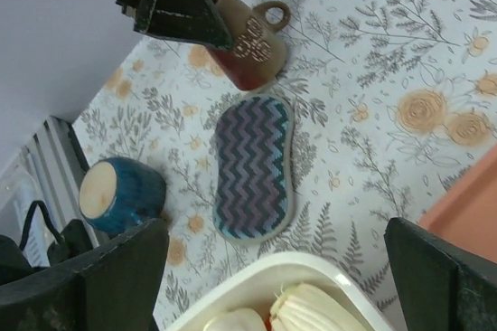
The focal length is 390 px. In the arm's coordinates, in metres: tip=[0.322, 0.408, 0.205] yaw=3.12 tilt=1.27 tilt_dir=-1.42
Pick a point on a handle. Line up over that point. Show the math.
Handle: pixel (270, 4)
Spot straight below the gripper: (398, 274)
Offset right in the picture ≈ -0.104 m
Offset up in the picture ≈ 0.301 m
Picture right, in the arm's axes = (cos(yaw), sin(yaw)) = (cos(3.12), sin(3.12)) = (-1.000, 0.022)
Picture up, in the arm's axes = (-sin(yaw), cos(yaw)) = (-0.022, -1.000)
Move = offset right * picture right + offset up * picture up = -0.104 * (-1.000, 0.022) + 0.301 * (-0.022, -1.000) = (0.097, -0.303) m
Target = tip + move = (0.322, 0.408) + (0.097, -0.303) = (0.419, 0.105) m
Distance to move = sqrt(0.097^2 + (-0.303)^2) = 0.318 m
Lined up before moving (within 0.02 m)? 0.318 >= 0.02, so no
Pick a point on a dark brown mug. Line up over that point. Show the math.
Dark brown mug: pixel (251, 63)
Spot straight below the gripper: (398, 274)
Offset right in the picture ≈ -0.105 m
Offset up in the picture ≈ 0.202 m
Picture right, in the arm's axes = (cos(yaw), sin(yaw)) = (cos(3.12), sin(3.12)) = (-1.000, 0.022)
Picture up, in the arm's axes = (-sin(yaw), cos(yaw)) = (-0.022, -1.000)
Move = offset right * picture right + offset up * picture up = -0.105 * (-1.000, 0.022) + 0.202 * (-0.022, -1.000) = (0.101, -0.204) m
Target = tip + move = (0.322, 0.408) + (0.101, -0.204) = (0.423, 0.204) m
Distance to move = sqrt(0.101^2 + (-0.204)^2) = 0.228 m
Lined up before moving (within 0.02 m)? 0.228 >= 0.02, so no
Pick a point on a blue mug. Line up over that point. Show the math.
Blue mug: pixel (121, 197)
Spot straight below the gripper: (398, 274)
Offset right in the picture ≈ -0.258 m
Offset up in the picture ≈ 0.087 m
Picture right, in the arm's axes = (cos(yaw), sin(yaw)) = (cos(3.12), sin(3.12)) = (-1.000, 0.022)
Picture up, in the arm's axes = (-sin(yaw), cos(yaw)) = (-0.022, -1.000)
Move = offset right * picture right + offset up * picture up = -0.258 * (-1.000, 0.022) + 0.087 * (-0.022, -1.000) = (0.256, -0.093) m
Target = tip + move = (0.322, 0.408) + (0.256, -0.093) = (0.578, 0.315) m
Distance to move = sqrt(0.256^2 + (-0.093)^2) = 0.272 m
Lined up before moving (within 0.02 m)? 0.272 >= 0.02, so no
